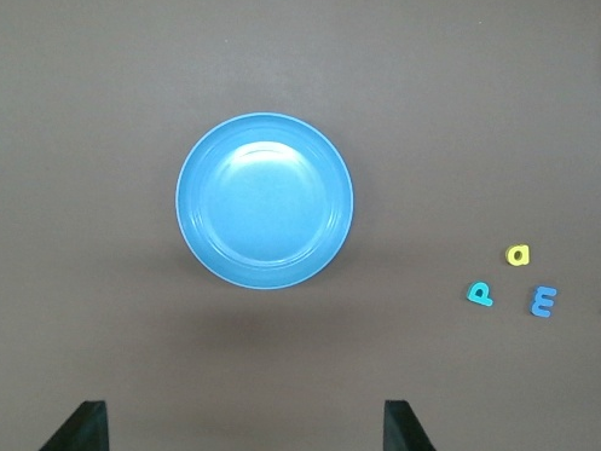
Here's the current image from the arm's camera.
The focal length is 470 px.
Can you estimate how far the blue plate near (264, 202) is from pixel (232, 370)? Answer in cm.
Roughly 21.2cm.
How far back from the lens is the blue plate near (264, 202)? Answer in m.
About 0.543m.
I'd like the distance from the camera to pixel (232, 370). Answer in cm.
Its depth is about 57.2cm.
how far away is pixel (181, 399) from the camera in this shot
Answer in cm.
I'd estimate 57.3cm.
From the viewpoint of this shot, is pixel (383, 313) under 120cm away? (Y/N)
Y
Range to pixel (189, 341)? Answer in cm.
Close to 56.4cm.
